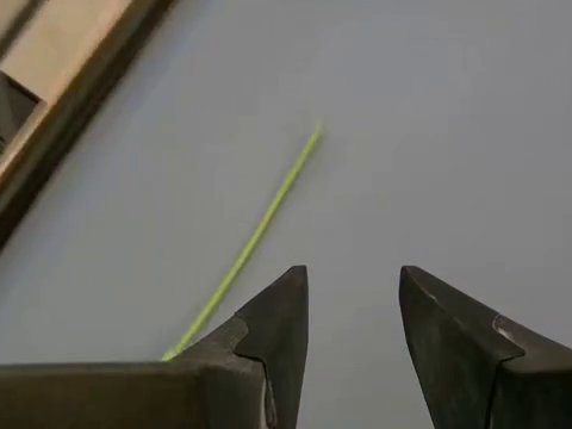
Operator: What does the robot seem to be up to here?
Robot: It seems to be reaching toward something on the flat surface with its gripper open, perhaps to pick it up.
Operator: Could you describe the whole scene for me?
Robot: Two dark gripper fingers reach in from the bottom over a plain grey surface. A thin yellow-green strip lies at a slant near the left finger. A brown, wood-like edge crosses the upper left corner.
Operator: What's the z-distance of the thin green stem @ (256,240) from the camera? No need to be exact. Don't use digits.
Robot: Two hundred fifty-two millimetres.
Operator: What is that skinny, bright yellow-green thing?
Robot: It looks like a thin, straight stick or stem, though its exact identity isn't clear.
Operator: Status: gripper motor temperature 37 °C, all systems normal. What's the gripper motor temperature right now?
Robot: 37 °C
